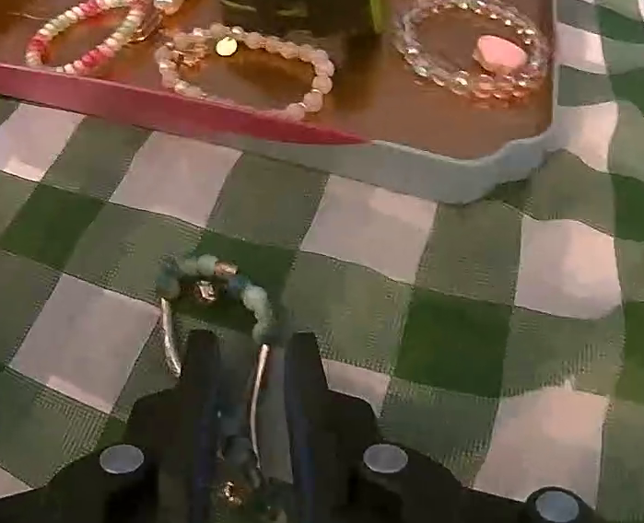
Q: Is it the case that the spot at pixel <302, 482> is closer to the camera than the spot at pixel <603, 34>? Write 1 for yes and 0 for no.
A: 1
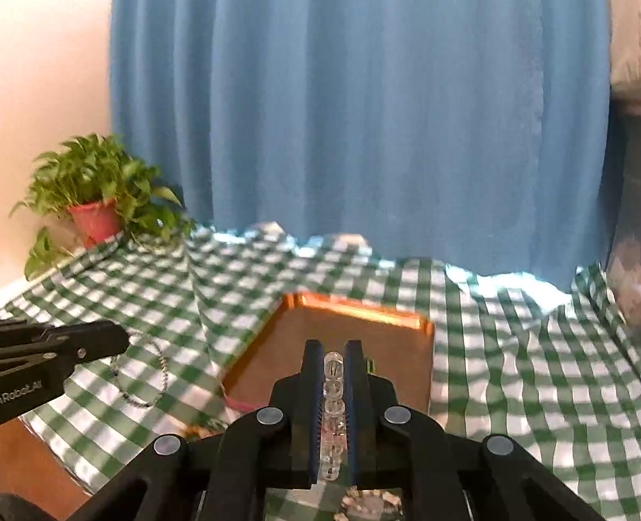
Q: Is it the case that the spot at pixel <383, 12> is closer to the camera than the spot at pixel <281, 485>? Write 1 for yes and 0 for no.
A: 0
